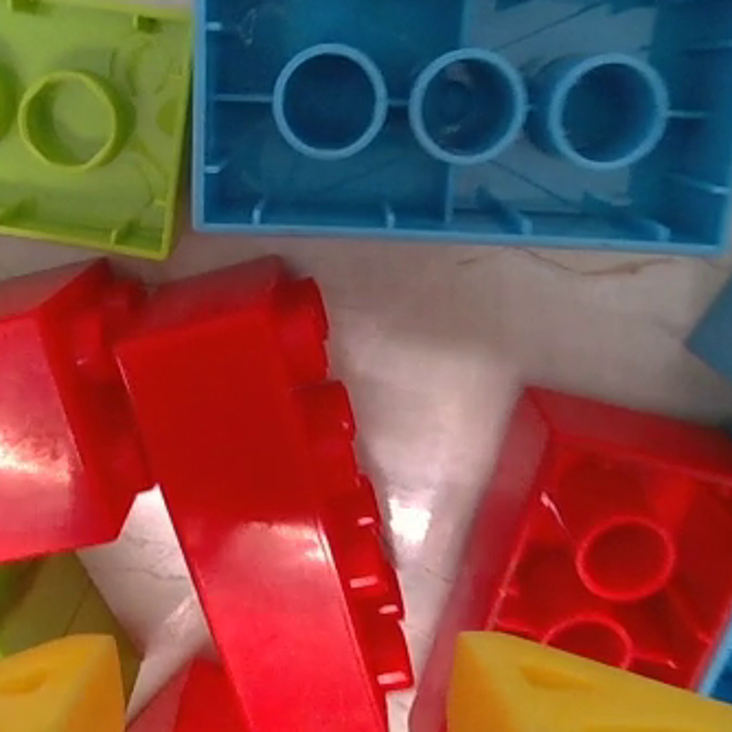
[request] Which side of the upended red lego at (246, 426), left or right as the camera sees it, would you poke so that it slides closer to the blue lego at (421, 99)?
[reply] Left.
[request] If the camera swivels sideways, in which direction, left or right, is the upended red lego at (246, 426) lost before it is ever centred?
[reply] Right.
